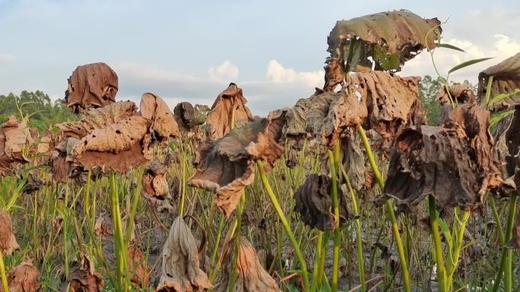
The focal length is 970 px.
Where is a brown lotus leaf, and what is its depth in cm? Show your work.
Location: (382, 39)
Edge pixels: (328, 46), (441, 31)
Size in the image = sqrt((441 - 328)^2 + (46 - 31)^2) = 114 px
True size ≈ 33.1 cm
Distance = focal length * true size / size in the image = 970 * 33.1 / 114 = 281.6 cm
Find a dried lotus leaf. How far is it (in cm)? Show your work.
Location: (237, 161)
Edge pixels: (208, 189), (276, 121)
Size in the image = sqrt((276 - 208)^2 + (189 - 121)^2) = 96 px
True size ≈ 24.2 cm
Distance = focal length * true size / size in the image = 970 * 24.2 / 96 = 244.5 cm
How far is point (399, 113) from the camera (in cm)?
268.6
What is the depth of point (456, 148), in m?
2.362
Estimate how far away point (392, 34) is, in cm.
278.9
